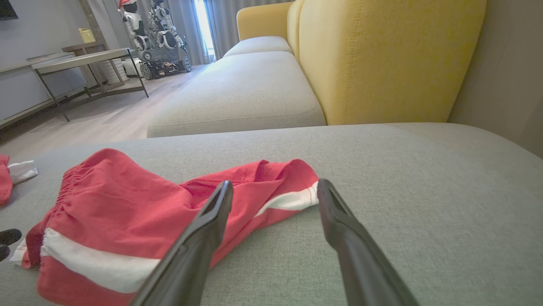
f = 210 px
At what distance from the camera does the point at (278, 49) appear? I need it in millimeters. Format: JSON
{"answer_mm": 1571}
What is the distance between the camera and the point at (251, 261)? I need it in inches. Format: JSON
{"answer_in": 7.8}
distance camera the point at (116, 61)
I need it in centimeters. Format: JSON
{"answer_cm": 278.0}
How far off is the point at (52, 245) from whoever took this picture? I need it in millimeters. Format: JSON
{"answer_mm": 147}
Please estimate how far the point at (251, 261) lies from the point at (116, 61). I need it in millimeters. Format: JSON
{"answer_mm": 3677}
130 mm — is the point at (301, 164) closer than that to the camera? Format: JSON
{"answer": false}
